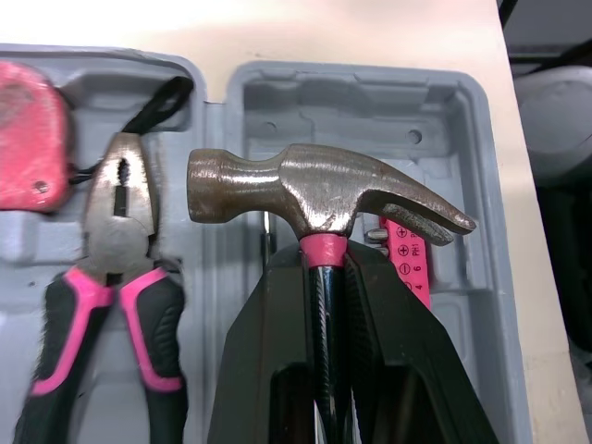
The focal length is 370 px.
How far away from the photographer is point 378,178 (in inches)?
3.76

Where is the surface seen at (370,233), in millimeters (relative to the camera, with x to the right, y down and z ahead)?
(32, 5, 156)

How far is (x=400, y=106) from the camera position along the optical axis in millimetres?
172

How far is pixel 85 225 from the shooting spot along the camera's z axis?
13.8 cm

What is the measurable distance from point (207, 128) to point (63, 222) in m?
0.068

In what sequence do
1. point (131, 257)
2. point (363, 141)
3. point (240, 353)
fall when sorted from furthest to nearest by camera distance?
point (363, 141) → point (131, 257) → point (240, 353)

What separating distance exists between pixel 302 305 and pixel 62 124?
129mm

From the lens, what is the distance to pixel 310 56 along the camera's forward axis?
187mm

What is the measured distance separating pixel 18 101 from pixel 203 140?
2.82 inches

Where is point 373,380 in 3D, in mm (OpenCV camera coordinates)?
(13, 26, 60)

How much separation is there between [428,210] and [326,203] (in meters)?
0.027

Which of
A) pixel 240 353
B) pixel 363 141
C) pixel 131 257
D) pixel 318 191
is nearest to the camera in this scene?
pixel 240 353

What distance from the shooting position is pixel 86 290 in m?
0.132

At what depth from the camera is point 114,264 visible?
0.135 m

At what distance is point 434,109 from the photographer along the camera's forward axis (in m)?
0.176

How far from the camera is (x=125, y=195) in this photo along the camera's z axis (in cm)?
13.9

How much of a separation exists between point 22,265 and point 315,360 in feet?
0.408

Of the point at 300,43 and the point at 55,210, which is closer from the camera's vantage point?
the point at 55,210

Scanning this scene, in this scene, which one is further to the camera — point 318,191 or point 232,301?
point 232,301

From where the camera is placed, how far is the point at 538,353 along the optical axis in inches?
6.84

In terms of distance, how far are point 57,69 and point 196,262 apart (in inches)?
3.80

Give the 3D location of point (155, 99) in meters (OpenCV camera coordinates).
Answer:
(-0.059, -0.051, 0.152)

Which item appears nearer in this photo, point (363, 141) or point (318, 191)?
point (318, 191)
